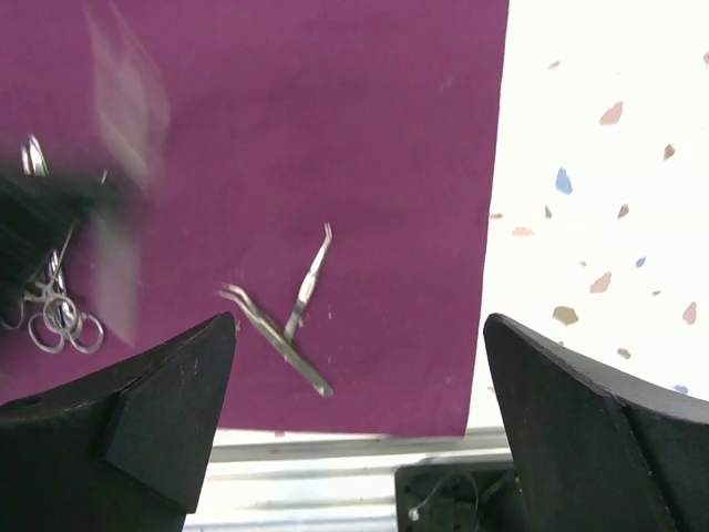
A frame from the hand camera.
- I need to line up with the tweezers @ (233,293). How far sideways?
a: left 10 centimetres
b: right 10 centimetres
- a
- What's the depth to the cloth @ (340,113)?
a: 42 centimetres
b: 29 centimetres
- b
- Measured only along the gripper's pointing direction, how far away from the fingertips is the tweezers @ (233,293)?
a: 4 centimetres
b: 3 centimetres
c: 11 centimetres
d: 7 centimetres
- c
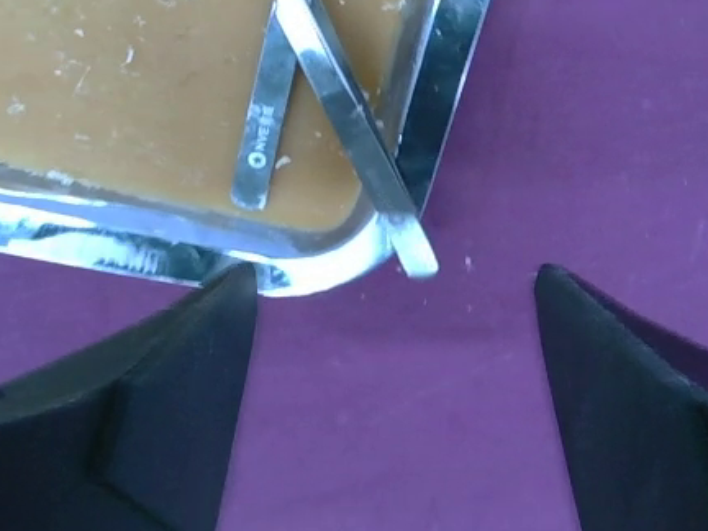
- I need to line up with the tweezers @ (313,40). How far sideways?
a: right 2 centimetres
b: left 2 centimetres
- b
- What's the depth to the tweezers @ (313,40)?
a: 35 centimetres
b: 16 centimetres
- b
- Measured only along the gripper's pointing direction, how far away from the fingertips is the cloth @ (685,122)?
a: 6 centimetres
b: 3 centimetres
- a
